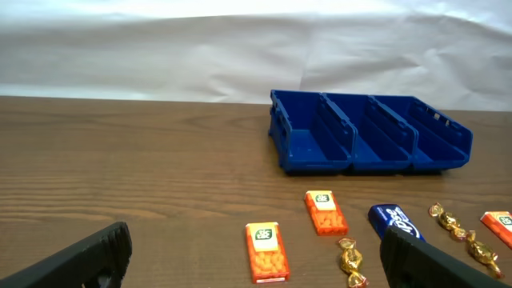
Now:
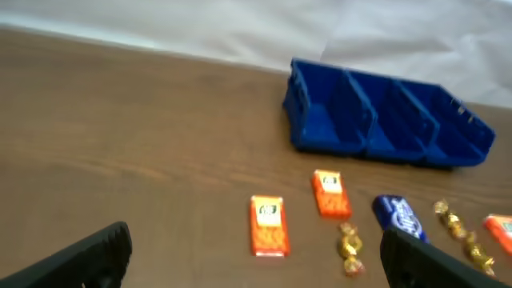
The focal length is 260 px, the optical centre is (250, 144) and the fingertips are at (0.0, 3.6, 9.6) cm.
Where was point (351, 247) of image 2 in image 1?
[352, 261]
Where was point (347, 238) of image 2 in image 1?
[347, 253]
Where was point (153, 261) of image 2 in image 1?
out of view
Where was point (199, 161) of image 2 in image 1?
[191, 197]
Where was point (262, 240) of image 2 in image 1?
[261, 266]
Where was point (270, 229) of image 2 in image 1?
[267, 253]
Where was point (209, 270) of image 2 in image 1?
out of view
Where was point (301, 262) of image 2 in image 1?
[303, 283]
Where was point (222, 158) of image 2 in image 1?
[213, 192]
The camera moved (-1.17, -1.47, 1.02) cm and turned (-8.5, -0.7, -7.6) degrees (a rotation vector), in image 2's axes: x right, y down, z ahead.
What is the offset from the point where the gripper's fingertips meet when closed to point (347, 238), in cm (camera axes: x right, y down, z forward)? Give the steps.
Match in image 1: (347, 253)
Lens distortion: small
Corrected for the turn = (347, 253) rotated by (8.5, 0.7, 7.6) degrees = (333, 222)
Disparity in y = 222 - 238 = -16 px
Pixels from centre = 222 - 144 = 78 px
Depth = (focal length · move down - pixels from centre · move ahead) / disparity = (260 · (-1.47) - 78 · 1.02) / (-16) = (-382.2 - 79.56) / (-16) = -461.76 / (-16) = 28.9 cm
Right of the camera = (x - centre x) · depth / focal length = (347 - 250) · 28.9 / 260 = 10.8 cm
Down from the camera = (y - centre y) · depth / focal length = (238 - 144) · 28.9 / 260 = 10.4 cm
From the fingertips = (right, down, depth) - fingertips = (10.8, 10.4, 28.9) - (0.0, 3.6, 9.6) = (10.8, 6.8, 19.3) cm
Would the fingertips close on that exact spot? no
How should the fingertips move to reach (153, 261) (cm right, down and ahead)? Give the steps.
Match in image 1: out of view, so can't triangulate
Depth by eye ≈ 23.6 cm
Right of the camera = (x - centre x) · depth / focal length = (153 - 250) · 23.6 / 260 = -8.8 cm
Down from the camera = (y - centre y) · depth / focal length = (261 - 144) · 23.6 / 260 = 10.6 cm
From the fingertips = (right, down, depth) - fingertips = (-8.8, 10.6, 23.6) - (0.0, 3.6, 9.6) = (-8.8, 7.0, 14.0) cm
Would the fingertips close on that exact spot? no
